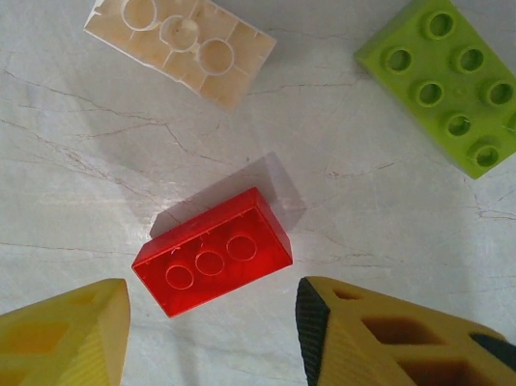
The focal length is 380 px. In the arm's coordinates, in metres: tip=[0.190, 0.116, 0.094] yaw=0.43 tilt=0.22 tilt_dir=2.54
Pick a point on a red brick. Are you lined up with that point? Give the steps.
Red brick: at (212, 253)
Going straight down, the gripper lands at: (233, 181)
Offset right in the picture ≈ -0.009 m
Offset up in the picture ≈ -0.026 m
Picture right, in the arm's axes = (cos(yaw), sin(yaw)) = (cos(0.43), sin(0.43)) = (0.909, 0.417)
Picture up, in the arm's axes = (-sin(yaw), cos(yaw)) = (-0.417, 0.909)
Move = offset right × picture right + offset up × picture up = -0.009 × (0.909, 0.417) + (-0.026) × (-0.417, 0.909) = (0.003, -0.027) m
New position = tip + move = (0.190, 0.116) + (0.003, -0.027) = (0.193, 0.089) m
Length of the move = √(0.003² + (-0.027)²) = 0.027 m
Lined up (within 0.02 m)? 0.027 ≥ 0.02, so no
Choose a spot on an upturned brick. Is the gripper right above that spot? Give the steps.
Upturned brick: at (180, 27)
Going straight down, the gripper lands at: (233, 181)
Offset right in the picture ≈ -0.019 m
Offset up in the picture ≈ 0.067 m
Picture right, in the arm's axes = (cos(yaw), sin(yaw)) = (cos(0.43), sin(0.43)) = (0.909, 0.417)
Picture up, in the arm's axes = (-sin(yaw), cos(yaw)) = (-0.417, 0.909)
Move = offset right × picture right + offset up × picture up = -0.019 × (0.909, 0.417) + 0.067 × (-0.417, 0.909) = (-0.045, 0.053) m
New position = tip + move = (0.190, 0.116) + (-0.045, 0.053) = (0.145, 0.169) m
Length of the move = √((-0.045)² + 0.053²) = 0.070 m
Lined up (within 0.02 m)? 0.070 ≥ 0.02, so no
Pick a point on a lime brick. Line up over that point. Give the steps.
Lime brick: at (444, 82)
Going straight down, the gripper lands at: (233, 181)
Offset right in the picture ≈ 0.075 m
Offset up in the picture ≈ 0.047 m
Picture right, in the arm's axes = (cos(yaw), sin(yaw)) = (cos(0.43), sin(0.43)) = (0.909, 0.417)
Picture up, in the arm's axes = (-sin(yaw), cos(yaw)) = (-0.417, 0.909)
Move = offset right × picture right + offset up × picture up = 0.075 × (0.909, 0.417) + 0.047 × (-0.417, 0.909) = (0.049, 0.074) m
New position = tip + move = (0.190, 0.116) + (0.049, 0.074) = (0.239, 0.190) m
Length of the move = √(0.049² + 0.074²) = 0.089 m
Lined up to begin with (within 0.02 m)? 0.089 ≥ 0.02, so no
